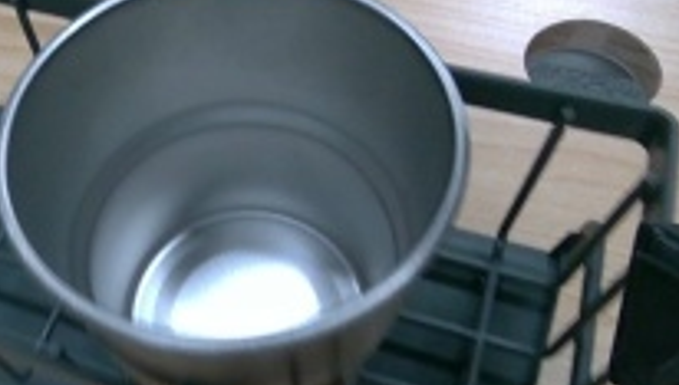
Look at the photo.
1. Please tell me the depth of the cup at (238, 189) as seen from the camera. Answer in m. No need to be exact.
0.17 m
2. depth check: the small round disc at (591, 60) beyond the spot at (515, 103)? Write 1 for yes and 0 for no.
1
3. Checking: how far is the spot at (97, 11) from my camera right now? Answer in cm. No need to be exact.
13 cm
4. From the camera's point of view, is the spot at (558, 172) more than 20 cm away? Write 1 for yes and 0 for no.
1
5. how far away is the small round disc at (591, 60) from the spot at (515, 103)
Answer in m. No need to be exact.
0.18 m
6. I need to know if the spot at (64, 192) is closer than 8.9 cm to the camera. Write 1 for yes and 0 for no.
0
